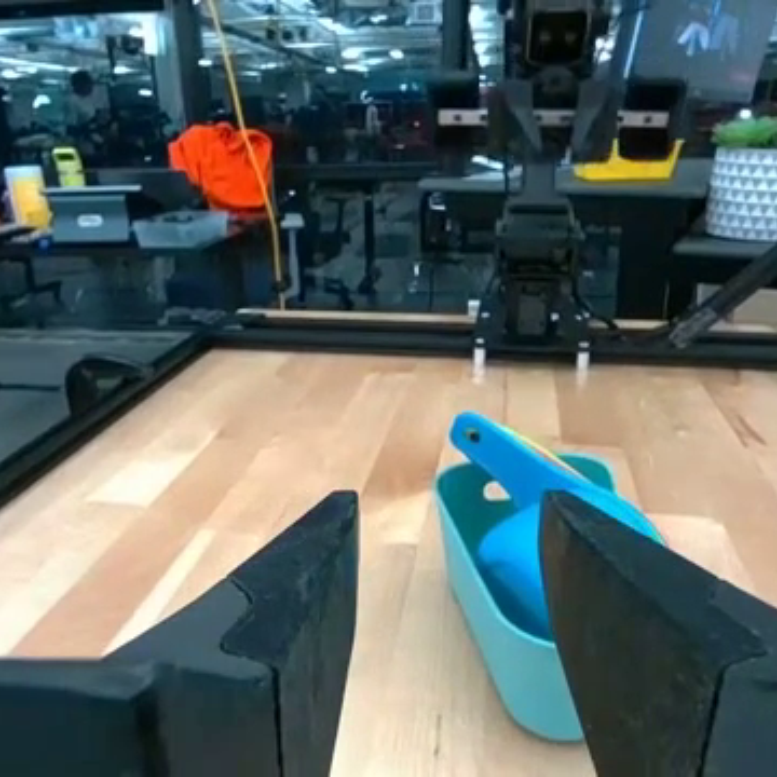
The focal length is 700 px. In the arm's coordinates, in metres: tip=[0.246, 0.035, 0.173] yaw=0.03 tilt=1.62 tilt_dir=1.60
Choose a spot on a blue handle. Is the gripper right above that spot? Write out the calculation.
Blue handle: at (516, 456)
Going straight down, the gripper lands: below the picture
Offset right in the picture ≈ 0.056 m
Offset up in the picture ≈ 0.225 m
Picture right, in the arm's axes = (cos(yaw), sin(yaw)) = (cos(0.03), sin(0.03)) = (1.000, 0.030)
Picture up, in the arm's axes = (-sin(yaw), cos(yaw)) = (-0.030, 1.000)
Move = offset right × picture right + offset up × picture up = 0.056 × (1.000, 0.030) + 0.225 × (-0.030, 1.000) = (0.049, 0.227) m
Target = tip + move = (0.246, 0.035) + (0.049, 0.227) = (0.295, 0.262) m
Length of the move = √(0.049² + 0.227²) = 0.232 m
Lined up (within 0.02 m)? 0.232 ≥ 0.02, so no
